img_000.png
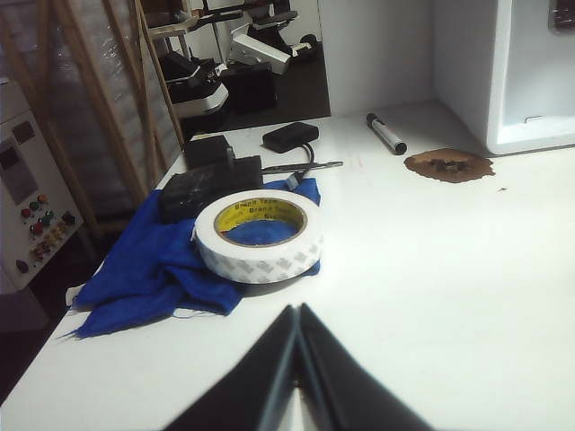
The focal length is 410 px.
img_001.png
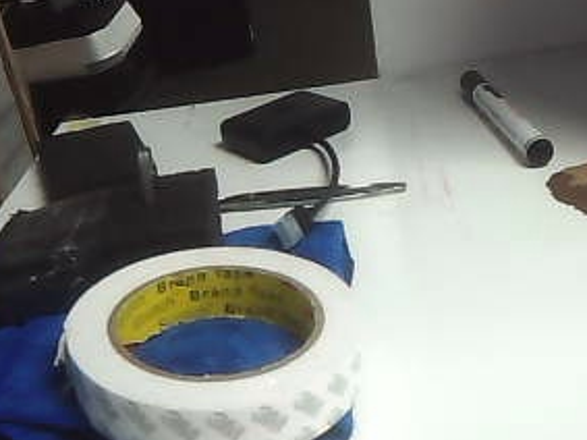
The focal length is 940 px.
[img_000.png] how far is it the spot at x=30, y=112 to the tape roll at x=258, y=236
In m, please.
1.68
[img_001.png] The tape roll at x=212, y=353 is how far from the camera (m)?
0.35
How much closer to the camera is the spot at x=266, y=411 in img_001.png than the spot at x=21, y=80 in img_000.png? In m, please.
1.36
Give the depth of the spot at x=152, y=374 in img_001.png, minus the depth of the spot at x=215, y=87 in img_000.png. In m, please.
-2.41
